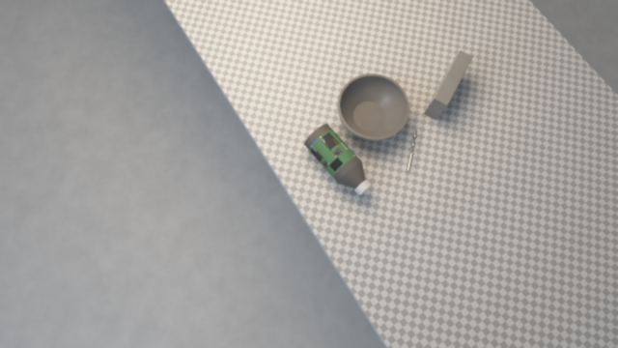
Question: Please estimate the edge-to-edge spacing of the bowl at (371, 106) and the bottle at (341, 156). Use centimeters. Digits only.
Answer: 2.0

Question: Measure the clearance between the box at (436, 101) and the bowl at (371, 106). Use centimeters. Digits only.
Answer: 4.2

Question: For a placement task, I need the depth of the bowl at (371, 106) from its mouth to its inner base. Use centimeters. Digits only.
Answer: 4.6

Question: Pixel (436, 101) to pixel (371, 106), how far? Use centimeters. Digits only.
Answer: 12.8

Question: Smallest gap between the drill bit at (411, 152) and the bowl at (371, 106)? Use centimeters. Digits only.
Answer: 3.9

